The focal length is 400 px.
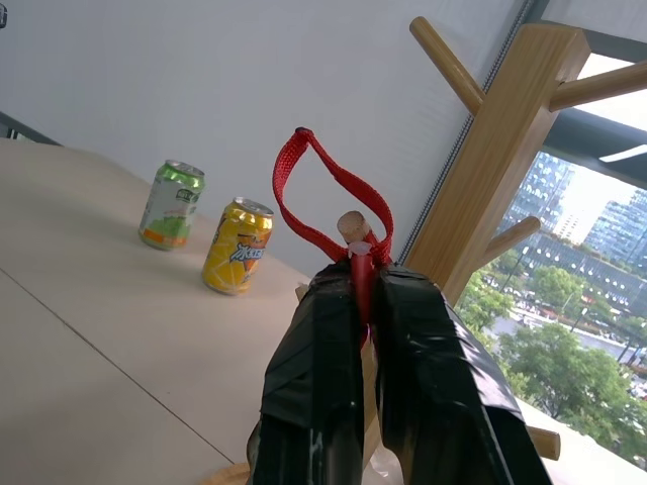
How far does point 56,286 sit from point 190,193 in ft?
0.63

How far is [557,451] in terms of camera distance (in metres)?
0.14

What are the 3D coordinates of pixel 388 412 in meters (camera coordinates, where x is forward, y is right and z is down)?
(0.069, 0.012, 0.030)

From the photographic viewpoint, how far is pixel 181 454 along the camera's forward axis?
240 mm

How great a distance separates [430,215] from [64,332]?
0.28 m

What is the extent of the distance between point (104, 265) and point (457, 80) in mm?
383

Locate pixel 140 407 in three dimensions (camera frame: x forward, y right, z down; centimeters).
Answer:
(26.2, -11.7, 10.9)

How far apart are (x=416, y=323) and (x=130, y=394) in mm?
263

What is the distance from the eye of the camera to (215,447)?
0.26 metres

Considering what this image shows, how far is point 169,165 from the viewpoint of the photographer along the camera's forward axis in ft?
1.60

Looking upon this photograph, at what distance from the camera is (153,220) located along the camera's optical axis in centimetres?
49.4

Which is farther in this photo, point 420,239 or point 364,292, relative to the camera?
point 420,239

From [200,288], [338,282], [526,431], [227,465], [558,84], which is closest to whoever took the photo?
[526,431]

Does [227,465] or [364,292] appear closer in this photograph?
[364,292]

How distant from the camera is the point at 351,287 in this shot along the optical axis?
8.0 cm

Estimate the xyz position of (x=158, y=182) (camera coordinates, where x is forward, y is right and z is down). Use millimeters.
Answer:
(481, -193, -73)

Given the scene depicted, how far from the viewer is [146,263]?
456 mm

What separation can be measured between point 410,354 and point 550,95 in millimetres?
123

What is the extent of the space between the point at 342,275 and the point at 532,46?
0.386 feet

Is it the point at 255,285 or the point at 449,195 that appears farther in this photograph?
the point at 255,285

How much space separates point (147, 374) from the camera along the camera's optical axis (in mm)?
292

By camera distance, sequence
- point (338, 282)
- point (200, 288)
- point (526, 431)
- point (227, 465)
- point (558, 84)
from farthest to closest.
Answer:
point (200, 288)
point (227, 465)
point (558, 84)
point (338, 282)
point (526, 431)

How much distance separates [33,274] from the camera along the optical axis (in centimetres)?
34.8
